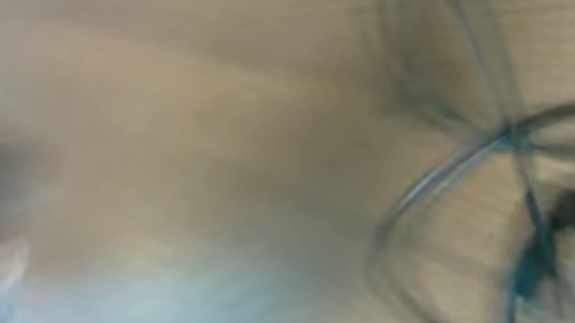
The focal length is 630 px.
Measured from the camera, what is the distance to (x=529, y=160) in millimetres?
276

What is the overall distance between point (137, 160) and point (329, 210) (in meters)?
0.22

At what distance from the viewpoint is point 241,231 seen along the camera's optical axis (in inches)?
16.98

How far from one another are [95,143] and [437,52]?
0.36 meters

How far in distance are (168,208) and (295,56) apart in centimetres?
16.9

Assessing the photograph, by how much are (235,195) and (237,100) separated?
0.209 feet

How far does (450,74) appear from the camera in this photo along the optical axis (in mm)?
311

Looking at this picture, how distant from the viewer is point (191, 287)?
1.544 ft

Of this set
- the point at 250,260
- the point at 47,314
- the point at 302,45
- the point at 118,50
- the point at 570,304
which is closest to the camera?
the point at 570,304

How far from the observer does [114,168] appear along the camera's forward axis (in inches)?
21.91

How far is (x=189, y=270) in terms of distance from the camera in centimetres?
47.3

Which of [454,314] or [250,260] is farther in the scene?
[250,260]

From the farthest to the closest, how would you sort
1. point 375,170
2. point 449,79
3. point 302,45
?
point 302,45, point 375,170, point 449,79

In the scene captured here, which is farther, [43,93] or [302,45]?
[43,93]

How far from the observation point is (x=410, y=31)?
0.33m

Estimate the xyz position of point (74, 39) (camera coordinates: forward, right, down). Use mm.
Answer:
(618, -187, -109)

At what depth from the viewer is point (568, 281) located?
0.848 ft

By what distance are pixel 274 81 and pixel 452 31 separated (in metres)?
0.14

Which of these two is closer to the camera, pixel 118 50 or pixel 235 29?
pixel 235 29

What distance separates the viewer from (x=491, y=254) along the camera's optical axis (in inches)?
11.37

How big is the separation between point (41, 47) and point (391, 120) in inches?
17.59

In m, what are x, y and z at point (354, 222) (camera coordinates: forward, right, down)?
(0.356, 0.039, 0.035)

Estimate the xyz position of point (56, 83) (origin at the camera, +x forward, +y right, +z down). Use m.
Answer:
(0.642, -0.210, -0.071)
